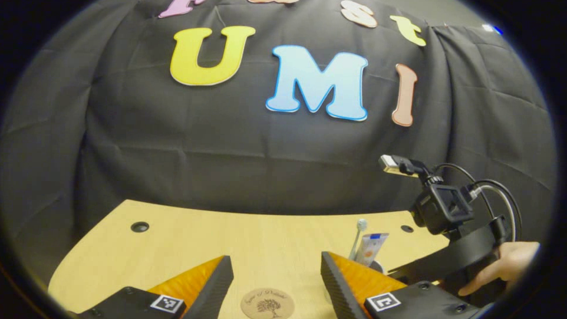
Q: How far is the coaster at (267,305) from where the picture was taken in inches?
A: 10.2 in
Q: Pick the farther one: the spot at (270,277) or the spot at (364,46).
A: the spot at (364,46)
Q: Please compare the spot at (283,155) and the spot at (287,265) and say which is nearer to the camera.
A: the spot at (287,265)
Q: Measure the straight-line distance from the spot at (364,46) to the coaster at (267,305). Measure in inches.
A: 44.1 in
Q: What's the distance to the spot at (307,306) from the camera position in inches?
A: 10.2 in
